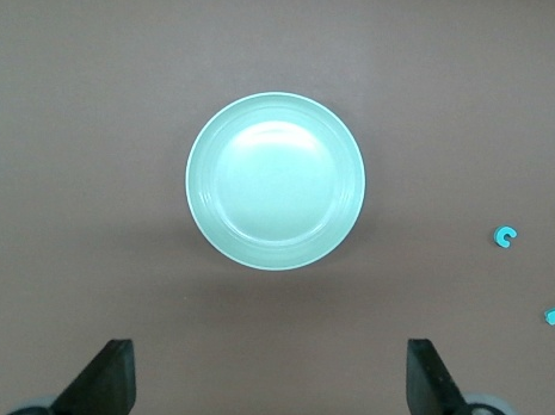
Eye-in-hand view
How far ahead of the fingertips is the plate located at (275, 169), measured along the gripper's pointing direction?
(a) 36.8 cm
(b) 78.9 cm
a
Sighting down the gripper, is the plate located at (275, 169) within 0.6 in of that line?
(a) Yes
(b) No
b
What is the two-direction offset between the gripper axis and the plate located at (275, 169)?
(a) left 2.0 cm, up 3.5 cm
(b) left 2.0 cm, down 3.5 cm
a
